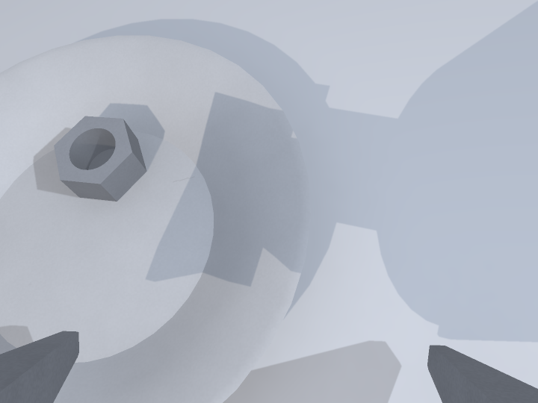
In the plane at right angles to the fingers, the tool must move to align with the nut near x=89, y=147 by 60 millimeters left and 47 millimeters up.
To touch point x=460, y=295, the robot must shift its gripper 60 millimeters right, 8 millimeters up and 17 millimeters forward.
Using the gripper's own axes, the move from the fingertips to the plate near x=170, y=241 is 28 millimeters left, 18 millimeters up and 39 millimeters forward.
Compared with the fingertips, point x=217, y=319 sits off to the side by 11 millimeters left.
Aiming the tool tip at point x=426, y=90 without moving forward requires 61 millimeters right and 67 millimeters up.
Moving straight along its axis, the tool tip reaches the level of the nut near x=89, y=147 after 60 millimeters.
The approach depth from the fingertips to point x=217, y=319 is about 13 millimeters.
